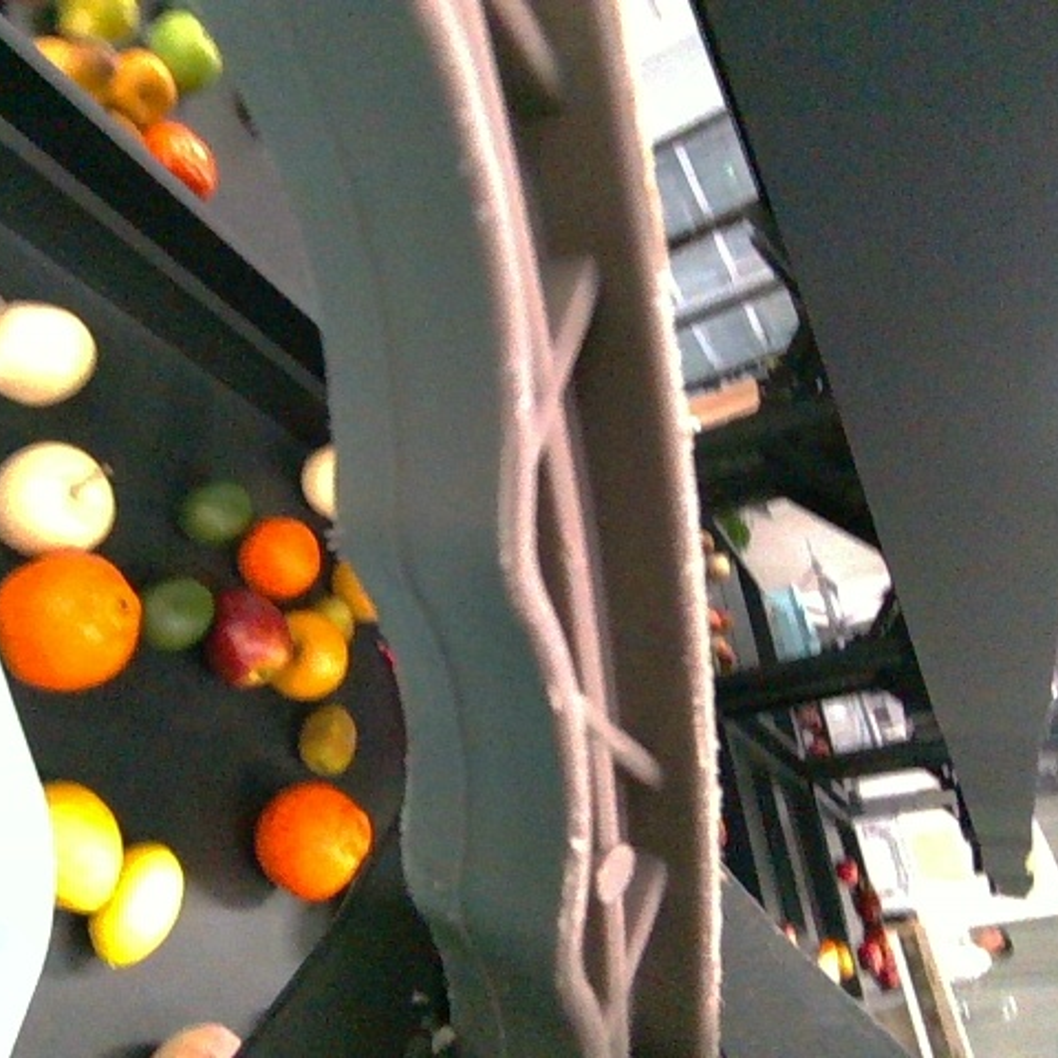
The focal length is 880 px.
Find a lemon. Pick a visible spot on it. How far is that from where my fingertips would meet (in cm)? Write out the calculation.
Where the fingertips would meet: at (507, 722), depth ≈ 10.2 cm
Lemon: at (82, 821), depth ≈ 57.6 cm
Ahead = object depth - fingertip depth = 57.6 - 10.2 = 47.4 cm
Right of the fingertips ≈ -23.8 cm
Down from the fingertips ≈ 16.6 cm
Distance = sqrt(ahead^2 + right^2 + down^2) = sqrt(47.4^2 + (-23.8)^2 + 16.6^2) = 55.6 cm
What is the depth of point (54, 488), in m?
0.61
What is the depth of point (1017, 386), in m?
0.35
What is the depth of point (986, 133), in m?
0.24
